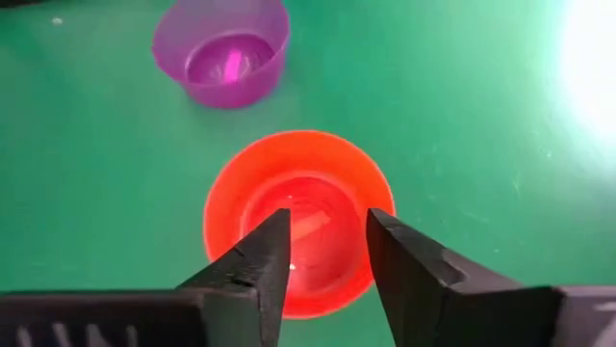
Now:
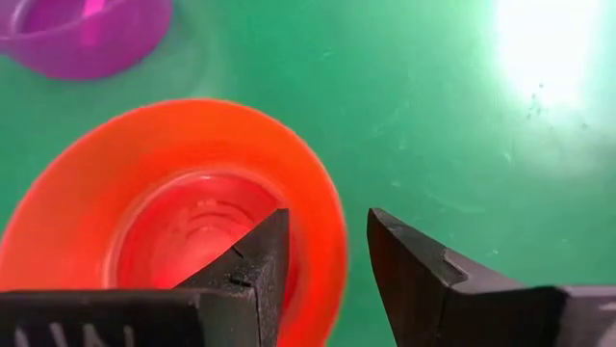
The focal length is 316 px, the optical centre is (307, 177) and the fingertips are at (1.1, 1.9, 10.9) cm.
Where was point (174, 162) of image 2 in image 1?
[283, 170]
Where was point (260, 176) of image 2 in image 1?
[339, 182]
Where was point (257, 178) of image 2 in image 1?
[337, 183]
